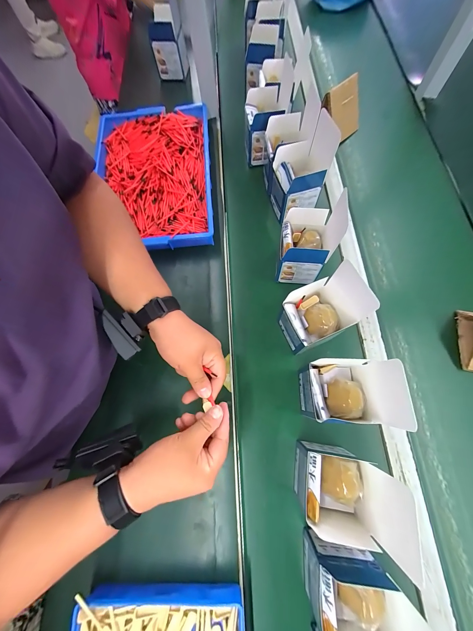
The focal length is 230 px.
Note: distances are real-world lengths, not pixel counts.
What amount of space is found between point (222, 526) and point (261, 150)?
2.576ft

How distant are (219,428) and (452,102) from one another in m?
0.983

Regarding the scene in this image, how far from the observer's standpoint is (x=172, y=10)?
0.573 metres

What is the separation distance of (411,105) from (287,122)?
0.491m

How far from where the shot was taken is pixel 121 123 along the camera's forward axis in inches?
24.96

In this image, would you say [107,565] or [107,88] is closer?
[107,565]

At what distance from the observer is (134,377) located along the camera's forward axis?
45.4 cm

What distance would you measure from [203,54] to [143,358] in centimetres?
76.4

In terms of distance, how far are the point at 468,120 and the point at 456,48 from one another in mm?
163

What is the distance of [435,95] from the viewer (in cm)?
63.2

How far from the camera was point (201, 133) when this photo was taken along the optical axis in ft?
2.022

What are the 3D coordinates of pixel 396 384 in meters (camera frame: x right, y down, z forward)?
(0.189, 0.081, 0.277)

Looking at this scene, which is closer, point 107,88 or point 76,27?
point 76,27

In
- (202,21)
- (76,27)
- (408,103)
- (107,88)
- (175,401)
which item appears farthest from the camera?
(107,88)

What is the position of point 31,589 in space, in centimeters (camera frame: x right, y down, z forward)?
(-18.5, 24.8, 21.2)

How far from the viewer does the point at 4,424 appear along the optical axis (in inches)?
7.84

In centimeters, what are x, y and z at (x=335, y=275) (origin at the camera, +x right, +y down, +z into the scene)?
(15.4, -6.2, 36.6)

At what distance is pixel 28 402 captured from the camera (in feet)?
0.705

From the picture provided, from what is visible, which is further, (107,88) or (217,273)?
(107,88)

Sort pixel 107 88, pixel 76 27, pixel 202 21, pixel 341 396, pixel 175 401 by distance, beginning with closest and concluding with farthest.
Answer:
pixel 341 396, pixel 175 401, pixel 202 21, pixel 76 27, pixel 107 88

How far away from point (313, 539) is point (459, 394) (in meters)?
1.333

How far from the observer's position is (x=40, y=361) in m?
0.219

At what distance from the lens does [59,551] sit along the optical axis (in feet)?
0.748
